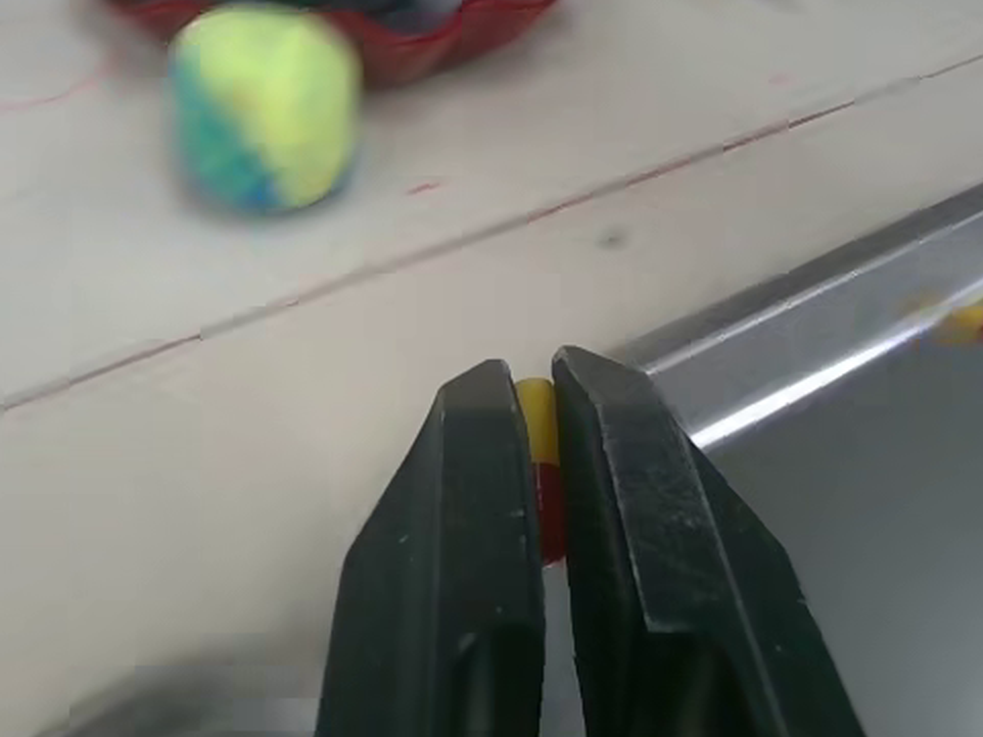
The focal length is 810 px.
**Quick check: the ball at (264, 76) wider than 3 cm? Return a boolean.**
true

